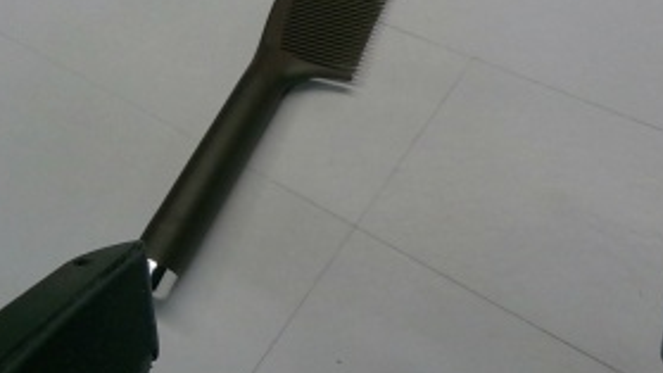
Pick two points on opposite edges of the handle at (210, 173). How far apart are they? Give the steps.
True size ≈ 1.8 cm
Opposite edges: (191, 162), (232, 186)
Size in the image = √((232 − 191)² + (186 − 162)²) = 48 px
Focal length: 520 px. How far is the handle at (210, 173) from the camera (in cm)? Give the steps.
Depth = focal length × true size ÷ size in the image = 520 × 1.8 ÷ 48 = 19.5 cm
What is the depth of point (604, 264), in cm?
17.9
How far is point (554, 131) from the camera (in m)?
0.203
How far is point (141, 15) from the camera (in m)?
0.263
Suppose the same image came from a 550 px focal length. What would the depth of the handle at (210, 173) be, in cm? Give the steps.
Depth = focal length × true size ÷ size in the image = 550 × 1.8 ÷ 48 = 20.6 cm
